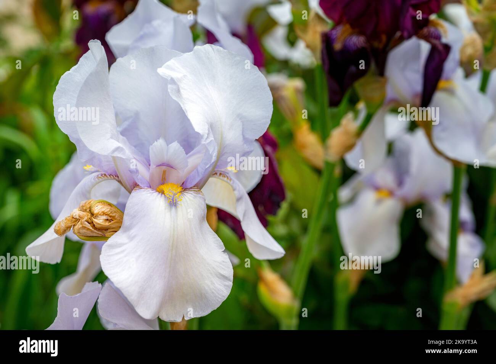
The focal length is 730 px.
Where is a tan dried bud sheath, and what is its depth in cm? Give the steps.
Pixel: (92, 221)
Edges: (53, 227), (123, 216)
Size in pixels = √((123 − 53)² + (227 − 216)²) = 71 px
True size ≈ 3.2 cm
Distance = focal length × true size ÷ size in pixels = 730 × 3.2 ÷ 71 = 32.9 cm
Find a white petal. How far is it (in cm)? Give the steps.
Pixel: (221, 99)
Edges: (185, 54), (254, 142)
Size in pixels = √((254 − 185)² + (142 − 54)²) = 112 px
True size ≈ 5.1 cm
Distance = focal length × true size ÷ size in pixels = 730 × 5.1 ÷ 112 = 33.2 cm
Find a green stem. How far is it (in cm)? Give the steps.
Pixel: (310, 242)
Edges: (289, 328), (329, 163)
Size in pixels = √((329 − 289)² + (328 − 163)²) = 170 px
True size ≈ 10.2 cm
Distance = focal length × true size ÷ size in pixels = 730 × 10.2 ÷ 170 = 43.8 cm
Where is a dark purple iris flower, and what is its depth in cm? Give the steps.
Pixel: (262, 191)
Edges: (242, 238), (277, 142)
Size in pixels = √((277 − 242)² + (238 − 142)²) = 102 px
True size ≈ 5.8 cm
Distance = focal length × true size ÷ size in pixels = 730 × 5.8 ÷ 102 = 41.5 cm
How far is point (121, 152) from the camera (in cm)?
33.0
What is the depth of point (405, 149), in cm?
56.9
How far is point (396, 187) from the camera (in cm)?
57.2
